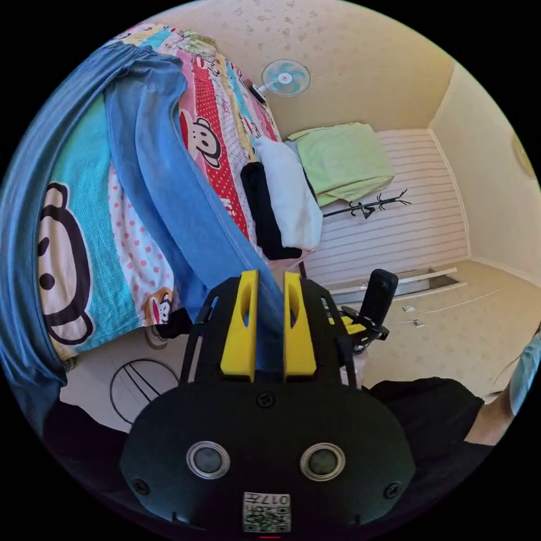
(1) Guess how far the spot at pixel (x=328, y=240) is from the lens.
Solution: 232.0 centimetres
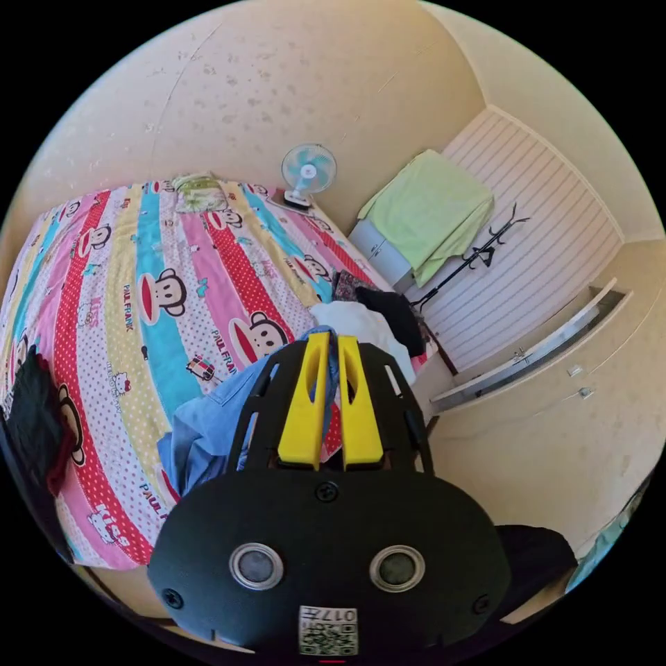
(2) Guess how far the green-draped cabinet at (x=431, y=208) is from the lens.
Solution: 152.0 centimetres
